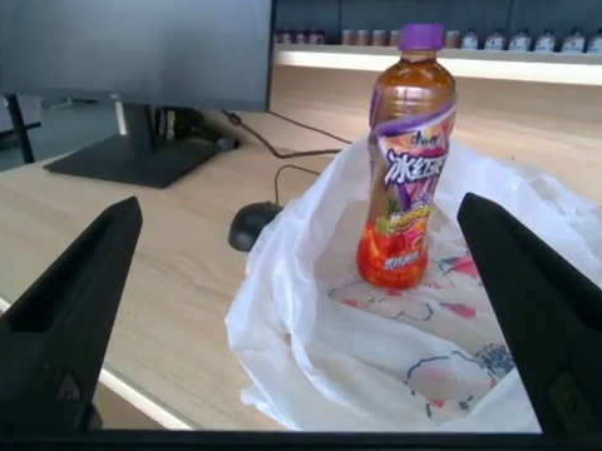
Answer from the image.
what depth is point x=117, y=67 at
59.9 cm or so.

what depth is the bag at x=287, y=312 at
29.8 cm or so.

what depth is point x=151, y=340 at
33.0 cm or so.

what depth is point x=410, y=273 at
37.6 cm or so.

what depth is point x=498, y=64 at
45.5 cm or so.

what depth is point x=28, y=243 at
46.1 cm or so.

